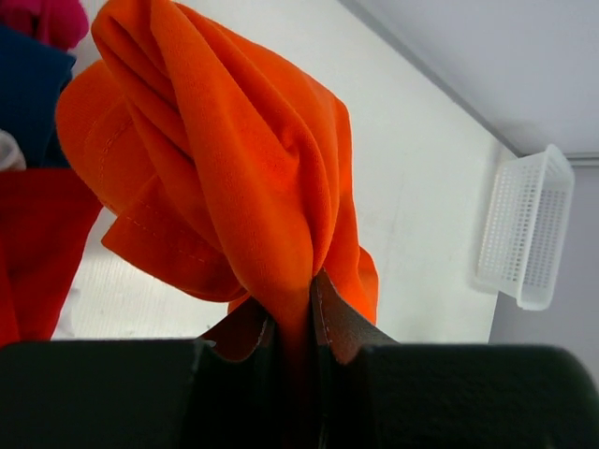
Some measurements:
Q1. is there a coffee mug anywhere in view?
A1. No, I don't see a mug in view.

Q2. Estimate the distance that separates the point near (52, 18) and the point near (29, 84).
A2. Approximately 53 millimeters.

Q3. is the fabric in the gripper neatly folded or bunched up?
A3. bunched up and creased

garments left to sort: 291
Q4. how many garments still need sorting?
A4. 291 garments

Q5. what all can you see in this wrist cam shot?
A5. Dark gripper jaws holding an orange cloth, more fabric in red, blue and pink at the left, a pale work surface and a white plastic basket.

